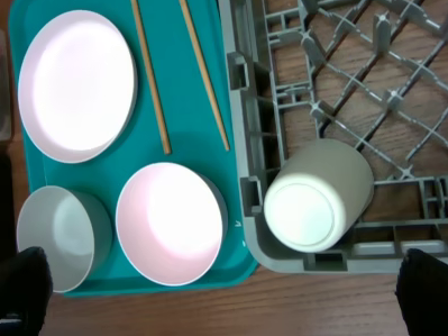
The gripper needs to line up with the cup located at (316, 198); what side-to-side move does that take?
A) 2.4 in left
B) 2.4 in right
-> B)
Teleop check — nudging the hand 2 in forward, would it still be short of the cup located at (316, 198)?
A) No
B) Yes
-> B)
